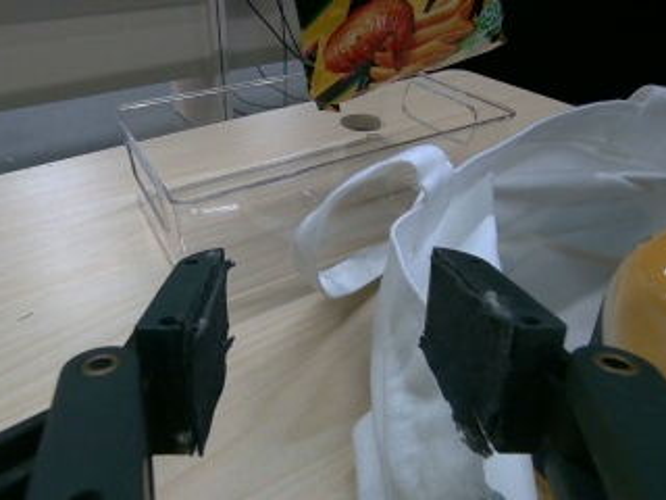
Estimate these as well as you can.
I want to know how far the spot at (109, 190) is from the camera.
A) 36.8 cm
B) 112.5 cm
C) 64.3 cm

A

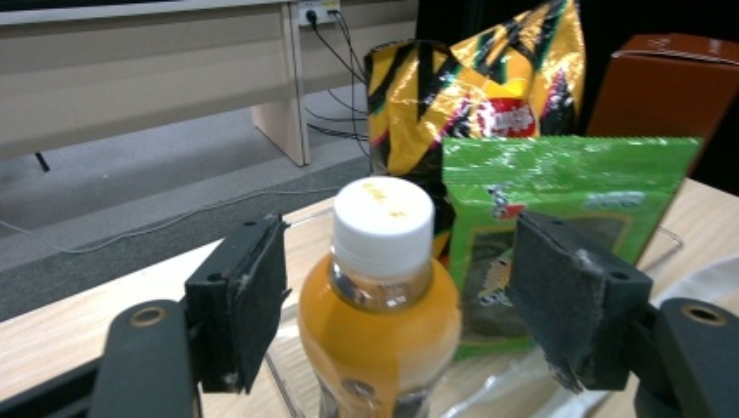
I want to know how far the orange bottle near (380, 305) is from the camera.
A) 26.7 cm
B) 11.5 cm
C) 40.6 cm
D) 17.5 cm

B

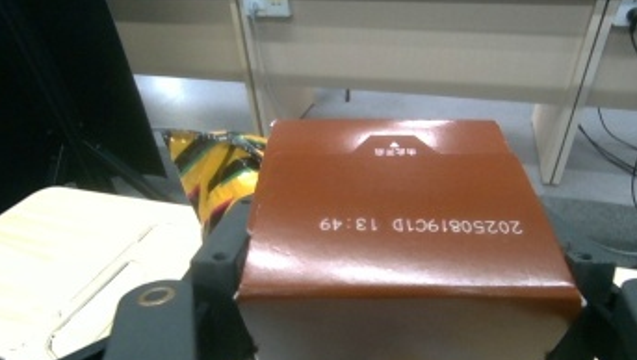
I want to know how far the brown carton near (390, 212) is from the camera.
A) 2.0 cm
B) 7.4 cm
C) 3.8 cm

B

